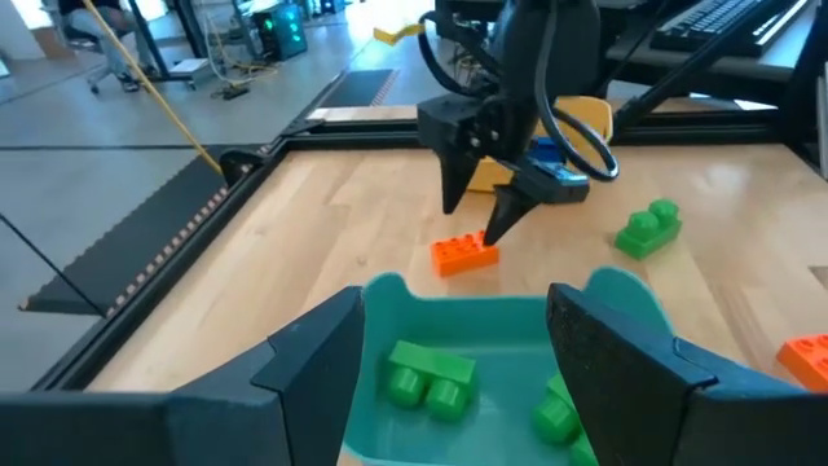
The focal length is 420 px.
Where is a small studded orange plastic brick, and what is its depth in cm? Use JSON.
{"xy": [461, 254], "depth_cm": 41.9}
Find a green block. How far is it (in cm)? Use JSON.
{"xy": [651, 231], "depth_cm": 40.3}
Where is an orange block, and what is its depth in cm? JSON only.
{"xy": [804, 354], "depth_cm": 29.6}
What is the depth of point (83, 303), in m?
1.694
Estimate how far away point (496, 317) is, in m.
0.334
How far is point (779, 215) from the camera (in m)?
0.443
